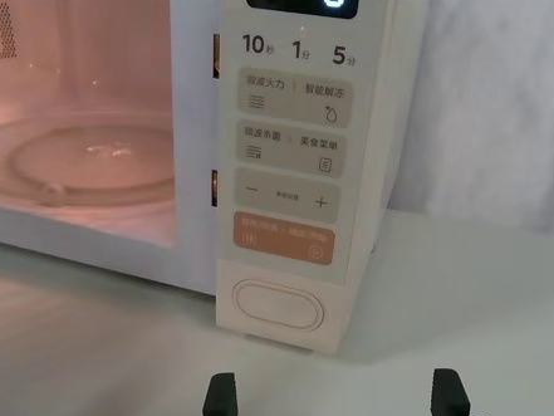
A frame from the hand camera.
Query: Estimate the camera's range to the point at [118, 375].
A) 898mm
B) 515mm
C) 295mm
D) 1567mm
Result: C)
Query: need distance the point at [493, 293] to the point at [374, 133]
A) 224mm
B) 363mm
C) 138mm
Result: A)
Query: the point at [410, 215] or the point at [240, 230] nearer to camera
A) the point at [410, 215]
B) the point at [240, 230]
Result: B)
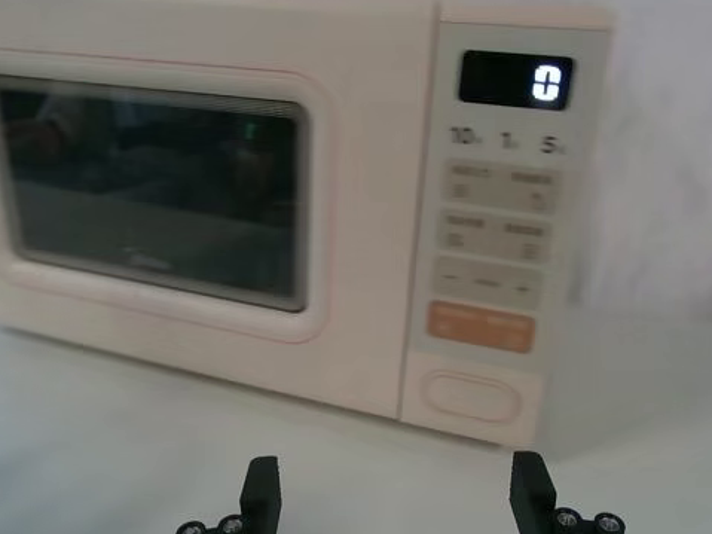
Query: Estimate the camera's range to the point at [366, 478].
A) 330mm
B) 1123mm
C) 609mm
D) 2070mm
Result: A)
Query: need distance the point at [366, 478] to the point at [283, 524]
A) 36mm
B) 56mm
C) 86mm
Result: B)
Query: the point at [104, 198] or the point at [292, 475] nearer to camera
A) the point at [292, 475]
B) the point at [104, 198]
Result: A)
